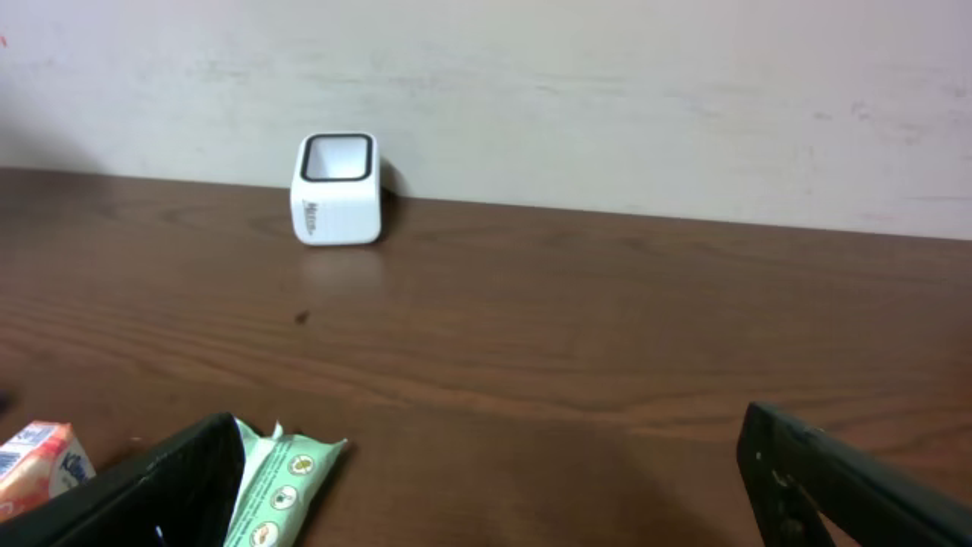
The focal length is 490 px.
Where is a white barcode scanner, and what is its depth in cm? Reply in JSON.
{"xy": [336, 187], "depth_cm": 48.7}
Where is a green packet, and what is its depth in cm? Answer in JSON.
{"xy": [289, 461], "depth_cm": 25.5}
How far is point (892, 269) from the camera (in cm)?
50.7
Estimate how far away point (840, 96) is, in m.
0.51
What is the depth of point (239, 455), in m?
0.10
